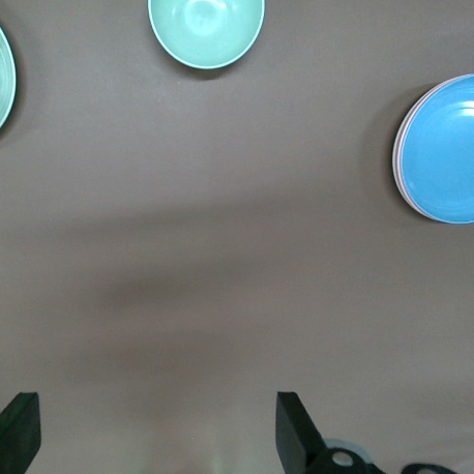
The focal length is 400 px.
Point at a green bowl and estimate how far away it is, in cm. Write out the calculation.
Location: (207, 28)
Edge pixels: (155, 33), (258, 33)
Size in the image = 258 − 155 = 103 px
Actual size ≈ 12.4 cm
Depth = focal length × actual size / size in the image = 400 × 12.4 / 103 = 48.2 cm
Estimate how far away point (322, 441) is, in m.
0.12
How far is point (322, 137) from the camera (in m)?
0.56
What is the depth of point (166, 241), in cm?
58.7
